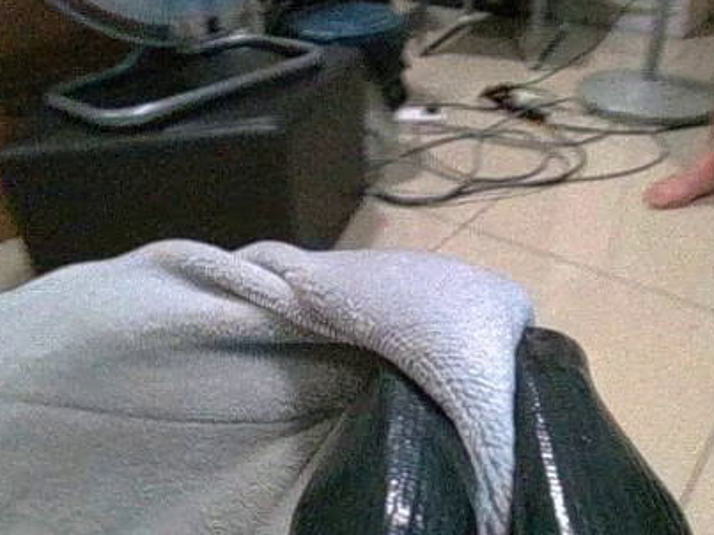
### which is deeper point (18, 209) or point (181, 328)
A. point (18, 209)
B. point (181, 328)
A

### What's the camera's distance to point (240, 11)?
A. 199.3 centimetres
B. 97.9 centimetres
B

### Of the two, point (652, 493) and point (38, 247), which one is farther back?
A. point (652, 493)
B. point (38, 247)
B

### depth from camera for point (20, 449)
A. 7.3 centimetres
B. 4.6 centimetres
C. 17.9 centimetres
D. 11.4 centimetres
D

